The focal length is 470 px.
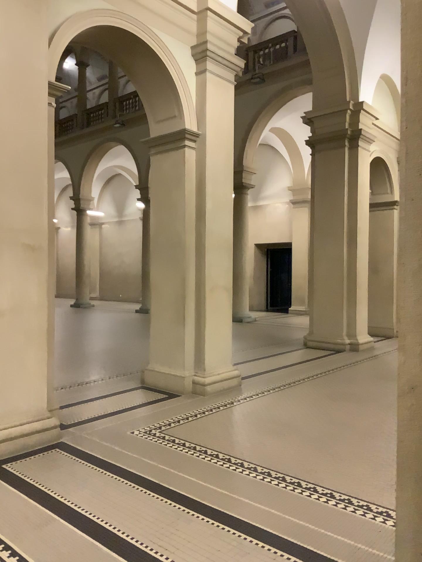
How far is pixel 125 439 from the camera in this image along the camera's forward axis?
4.09 meters

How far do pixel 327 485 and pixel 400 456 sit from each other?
5.99ft

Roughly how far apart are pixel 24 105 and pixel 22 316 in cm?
177

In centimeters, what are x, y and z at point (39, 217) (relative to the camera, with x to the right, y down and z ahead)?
(-145, -49, 398)

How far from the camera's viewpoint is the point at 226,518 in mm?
2807

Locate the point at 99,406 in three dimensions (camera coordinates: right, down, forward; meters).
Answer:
(-1.17, 1.39, 4.95)

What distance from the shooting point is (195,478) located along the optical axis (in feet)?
10.9

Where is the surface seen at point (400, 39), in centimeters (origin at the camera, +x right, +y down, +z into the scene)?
(65, -80, 160)

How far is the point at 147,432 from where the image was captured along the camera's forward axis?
168 inches

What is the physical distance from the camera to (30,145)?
3961 mm

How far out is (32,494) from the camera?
10.2ft

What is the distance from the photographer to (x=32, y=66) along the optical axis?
13.1 ft

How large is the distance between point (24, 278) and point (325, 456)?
9.38 ft

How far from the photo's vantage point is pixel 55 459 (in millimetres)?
3654

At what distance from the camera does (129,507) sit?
294cm

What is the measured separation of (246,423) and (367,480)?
143 cm
